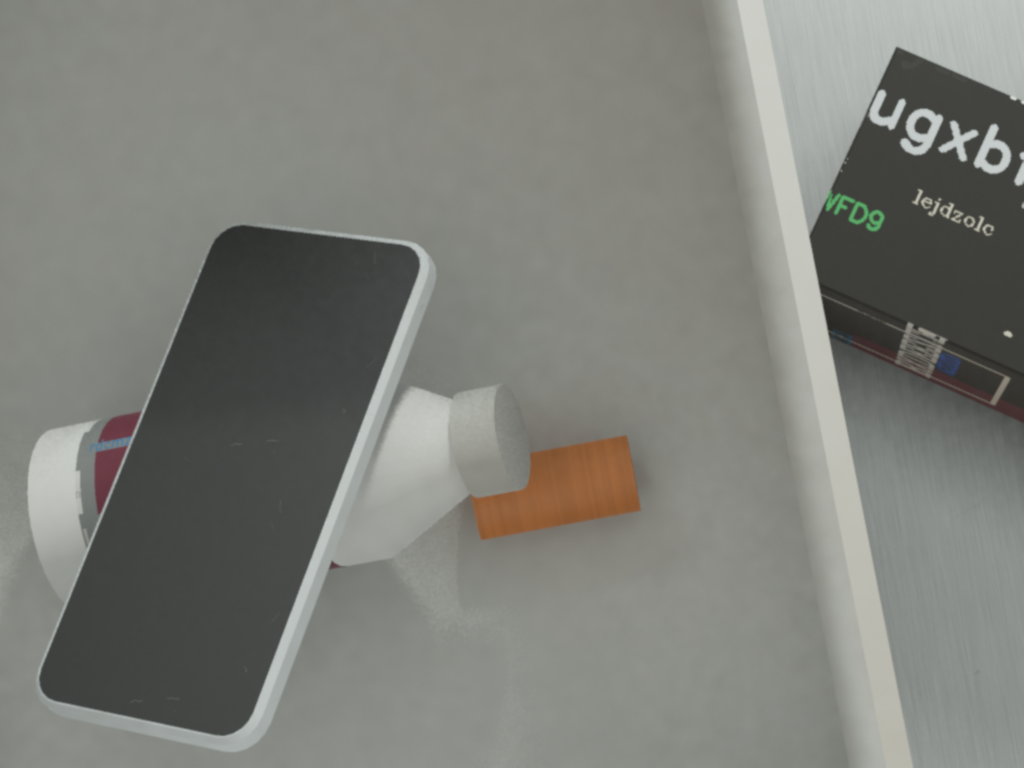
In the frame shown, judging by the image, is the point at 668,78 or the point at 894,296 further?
the point at 668,78

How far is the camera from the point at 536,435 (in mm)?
997

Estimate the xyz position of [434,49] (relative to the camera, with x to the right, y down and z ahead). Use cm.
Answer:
(-2.3, -10.1, 101.6)

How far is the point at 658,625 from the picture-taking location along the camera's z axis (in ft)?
3.239

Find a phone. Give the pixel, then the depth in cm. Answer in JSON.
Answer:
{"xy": [237, 485], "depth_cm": 91.8}

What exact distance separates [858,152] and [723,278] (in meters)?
0.087

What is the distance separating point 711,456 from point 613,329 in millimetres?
48

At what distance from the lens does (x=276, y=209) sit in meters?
1.012

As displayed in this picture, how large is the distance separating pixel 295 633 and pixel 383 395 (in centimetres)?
7.1

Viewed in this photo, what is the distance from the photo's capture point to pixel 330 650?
0.992 m

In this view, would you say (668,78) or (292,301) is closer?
(292,301)

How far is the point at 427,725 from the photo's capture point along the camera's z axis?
38.88 inches

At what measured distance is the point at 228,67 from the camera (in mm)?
1019

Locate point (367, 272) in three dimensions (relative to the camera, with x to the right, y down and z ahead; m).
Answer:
(-0.040, -0.031, 0.935)

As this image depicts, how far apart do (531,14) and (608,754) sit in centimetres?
22.4

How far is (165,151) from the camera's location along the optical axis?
101.7 cm

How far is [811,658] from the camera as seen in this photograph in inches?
38.69

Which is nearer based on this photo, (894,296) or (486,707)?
(894,296)
